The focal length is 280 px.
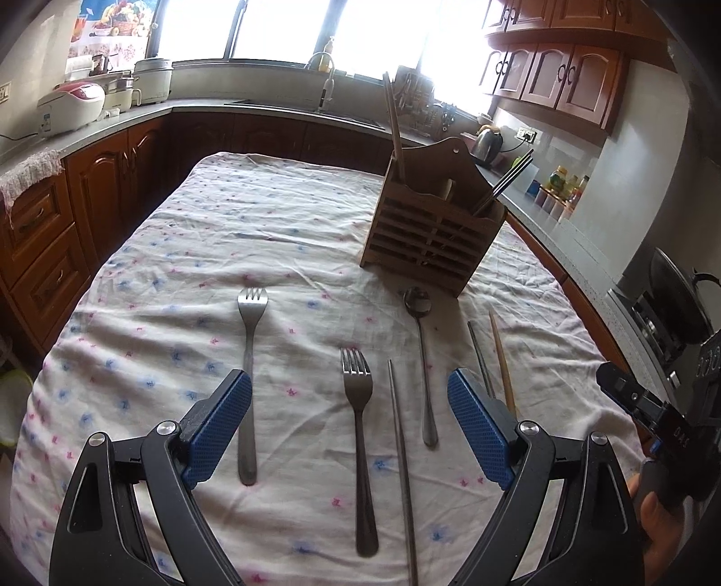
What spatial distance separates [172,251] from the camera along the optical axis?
27.8 centimetres

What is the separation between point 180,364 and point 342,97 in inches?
70.02

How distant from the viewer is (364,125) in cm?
114.5

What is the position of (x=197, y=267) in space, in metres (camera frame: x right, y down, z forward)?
(-0.162, -0.030, 0.270)

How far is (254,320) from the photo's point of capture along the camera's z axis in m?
0.23

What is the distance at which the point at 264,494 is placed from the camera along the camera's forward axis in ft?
0.46

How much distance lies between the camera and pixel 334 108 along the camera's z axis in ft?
4.76

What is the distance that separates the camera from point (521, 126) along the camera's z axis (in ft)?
4.28

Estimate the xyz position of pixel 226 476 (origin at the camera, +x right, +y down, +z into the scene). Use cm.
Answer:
(-7.8, 11.6, 14.0)

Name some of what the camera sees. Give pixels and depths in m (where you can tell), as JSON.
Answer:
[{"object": "spoon", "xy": [421, 351], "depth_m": 0.266}, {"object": "metal chopstick", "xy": [401, 450], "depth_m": 0.185}, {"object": "counter stand rice cookers", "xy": [71, 105]}, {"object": "slatted wooden utensil holder", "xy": [432, 234], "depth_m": 0.306}, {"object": "sink tap", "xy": [327, 86], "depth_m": 1.270}]

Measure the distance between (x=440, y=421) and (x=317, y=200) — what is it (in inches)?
15.30

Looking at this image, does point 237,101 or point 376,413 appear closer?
point 376,413

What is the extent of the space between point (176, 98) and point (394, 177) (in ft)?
6.42

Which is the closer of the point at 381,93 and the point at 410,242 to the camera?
the point at 410,242

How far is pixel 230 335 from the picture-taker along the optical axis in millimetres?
223

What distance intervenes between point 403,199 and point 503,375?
0.735 feet

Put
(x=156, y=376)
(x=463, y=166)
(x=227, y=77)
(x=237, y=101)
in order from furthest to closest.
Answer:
(x=227, y=77) > (x=237, y=101) > (x=463, y=166) > (x=156, y=376)

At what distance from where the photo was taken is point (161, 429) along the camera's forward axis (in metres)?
0.07
